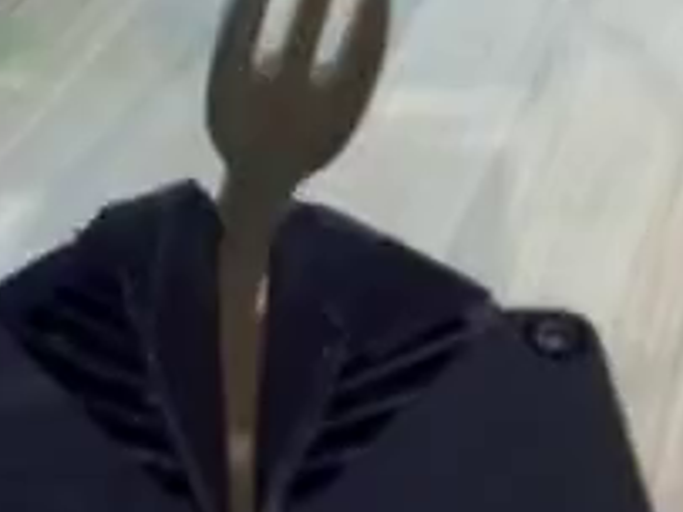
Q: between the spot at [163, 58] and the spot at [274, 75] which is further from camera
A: the spot at [163, 58]
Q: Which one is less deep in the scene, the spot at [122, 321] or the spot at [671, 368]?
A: the spot at [122, 321]
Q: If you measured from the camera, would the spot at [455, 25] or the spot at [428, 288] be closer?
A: the spot at [428, 288]
